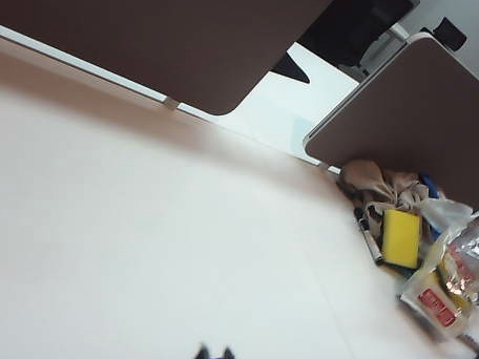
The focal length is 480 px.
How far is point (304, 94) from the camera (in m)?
1.304
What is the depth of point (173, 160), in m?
0.680
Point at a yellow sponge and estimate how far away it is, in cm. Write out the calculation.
Location: (400, 225)
Endpoints: (399, 265), (402, 212)
Size in pixels = √((402 − 399)² + (265 − 212)²) = 53 px
Actual size ≈ 10.1 cm
Distance from the camera = focal length × actual size / size in pixels = 480 × 10.1 / 53 = 91.5 cm
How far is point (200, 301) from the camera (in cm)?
53.2
